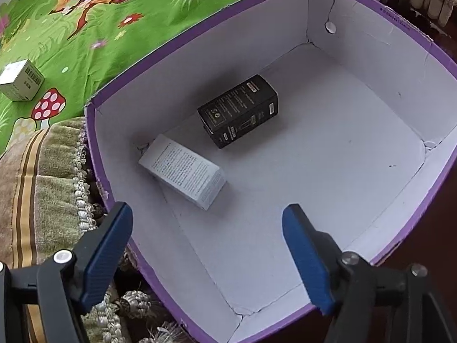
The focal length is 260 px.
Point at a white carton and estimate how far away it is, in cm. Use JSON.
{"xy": [184, 176], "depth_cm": 25.0}
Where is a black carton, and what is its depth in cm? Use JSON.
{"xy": [238, 116], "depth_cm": 26.6}
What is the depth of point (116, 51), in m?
0.260
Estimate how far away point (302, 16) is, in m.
0.298
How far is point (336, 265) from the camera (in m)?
0.069
